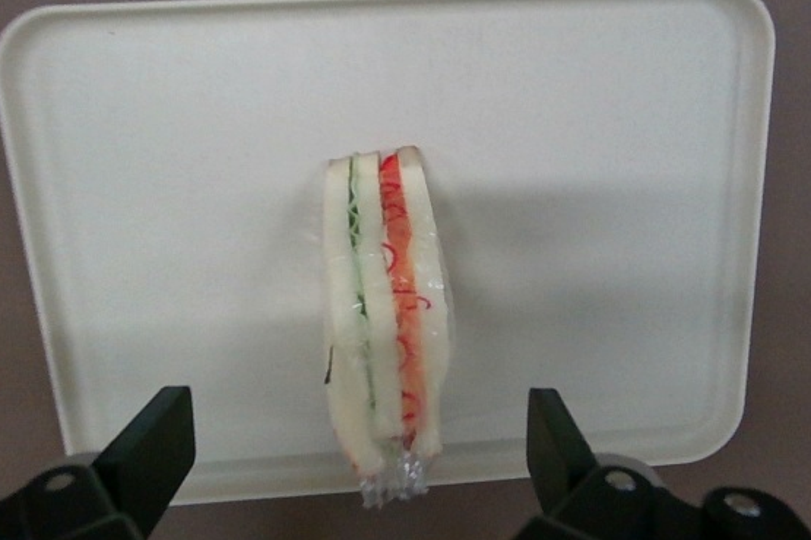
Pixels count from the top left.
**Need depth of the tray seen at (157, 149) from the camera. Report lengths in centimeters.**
28.0 centimeters

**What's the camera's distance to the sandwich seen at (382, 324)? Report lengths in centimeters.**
22.9 centimeters

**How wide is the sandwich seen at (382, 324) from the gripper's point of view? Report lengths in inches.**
2.1 inches

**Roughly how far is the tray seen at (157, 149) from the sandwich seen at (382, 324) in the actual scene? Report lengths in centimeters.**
14.7 centimeters

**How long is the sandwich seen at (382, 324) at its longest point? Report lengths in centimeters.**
15.9 centimeters

